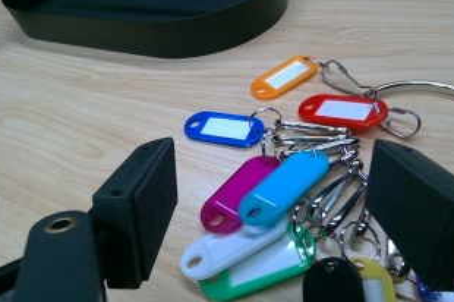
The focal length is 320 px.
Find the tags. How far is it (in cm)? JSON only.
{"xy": [280, 186], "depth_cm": 13.5}
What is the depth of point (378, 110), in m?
0.157
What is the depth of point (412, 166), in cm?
8.0
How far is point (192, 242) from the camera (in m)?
0.138
